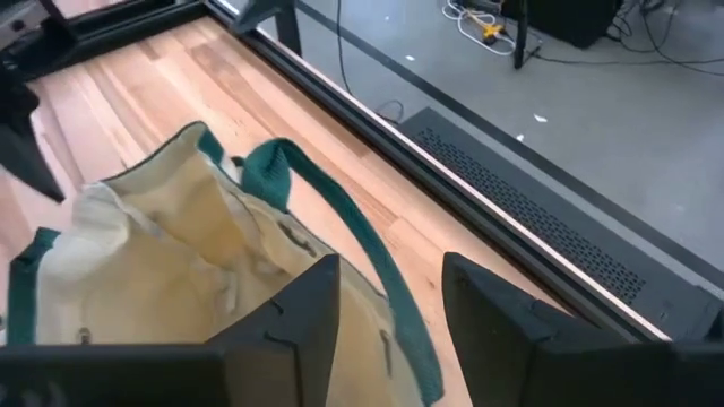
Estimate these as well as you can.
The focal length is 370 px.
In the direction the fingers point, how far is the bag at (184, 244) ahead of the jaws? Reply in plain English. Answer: It's 11.4cm.
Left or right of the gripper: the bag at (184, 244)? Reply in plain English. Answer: The answer is left.
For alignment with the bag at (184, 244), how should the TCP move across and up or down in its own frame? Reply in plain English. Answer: Shift 12.2cm left and 5.0cm down.
